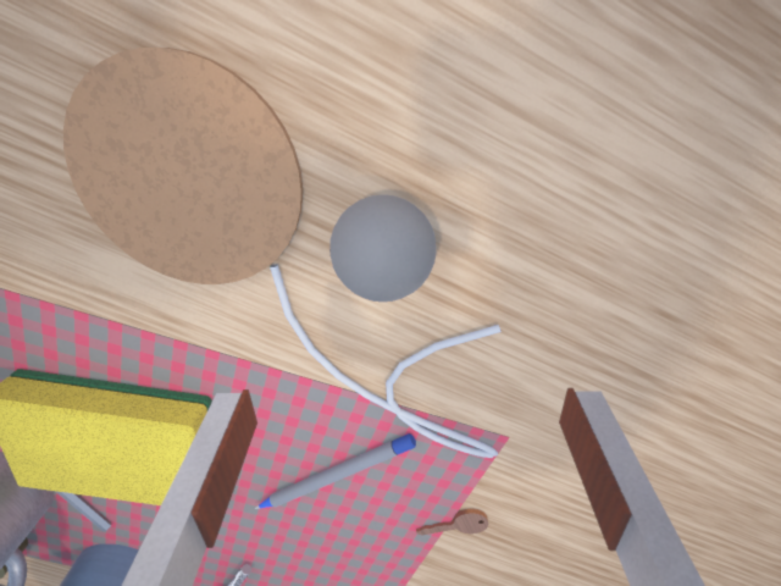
Operator: How far must you still advance to be level with the ball @ column 382, row 248? Use inches.
Robot: about 2.2 inches
Operator: Is the separation between the driver bit @ column 87, row 510 and the tool tip below 5 inches? Write 1 for yes and 0 for no.
Robot: 0
Operator: Would a 5.1 inches advance of the TCP along its approach vector fall short of the pen @ column 341, row 470? Write 1 for yes and 0 for no.
Robot: 0
Operator: how much to nudge the hand left or right for the sponge @ column 97, row 435
Use inches.
Robot: left: 6.4 inches
Operator: What's the left-right separation from the fingertips to the coaster @ column 183, row 165? Use inches.
Robot: left: 3.6 inches
Operator: What forward advance puts the fingertips level with the bolt @ column 241, row 575? Use inches.
Robot: about 3.1 inches
